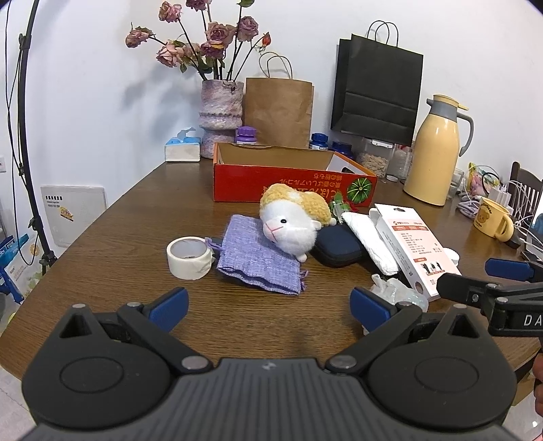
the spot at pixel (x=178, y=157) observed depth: 26.5 inches
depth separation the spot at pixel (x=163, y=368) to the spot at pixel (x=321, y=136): 27.9 inches
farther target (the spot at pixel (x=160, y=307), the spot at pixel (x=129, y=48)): The spot at pixel (x=129, y=48)
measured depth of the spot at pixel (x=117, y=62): 25.4 inches
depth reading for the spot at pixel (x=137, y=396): 1.6 inches
